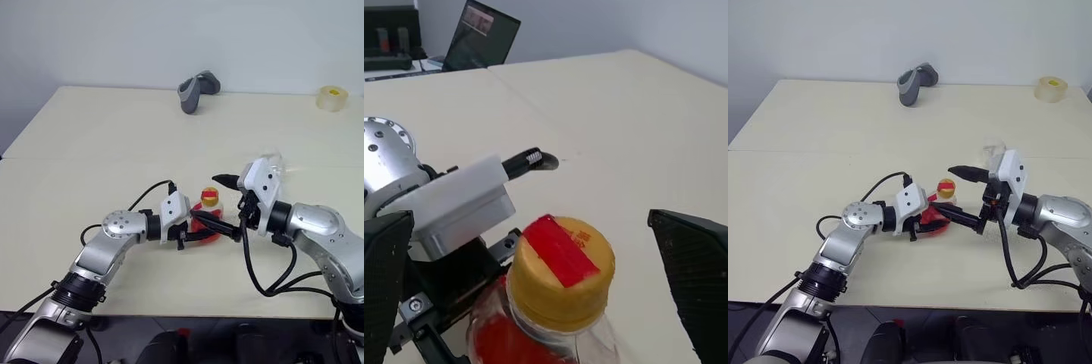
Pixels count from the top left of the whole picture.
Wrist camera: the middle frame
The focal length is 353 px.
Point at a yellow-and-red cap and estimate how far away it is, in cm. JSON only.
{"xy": [561, 263], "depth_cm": 9.9}
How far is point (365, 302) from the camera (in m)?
0.069
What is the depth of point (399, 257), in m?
0.090
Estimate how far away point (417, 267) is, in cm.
17.6
